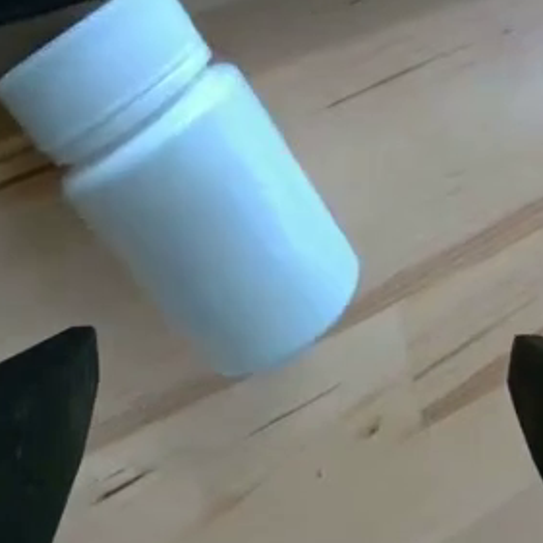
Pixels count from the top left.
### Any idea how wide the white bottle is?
3.8 centimetres

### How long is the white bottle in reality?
6.9 centimetres

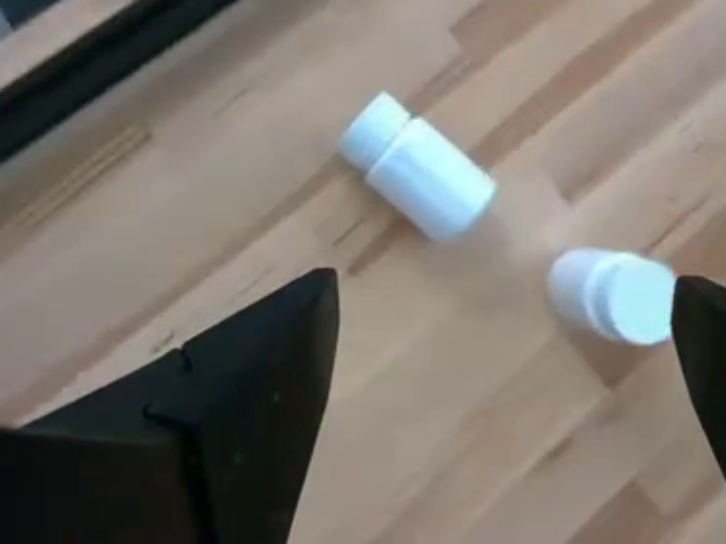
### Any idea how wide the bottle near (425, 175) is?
3.8 centimetres

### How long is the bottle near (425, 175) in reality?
7.0 centimetres

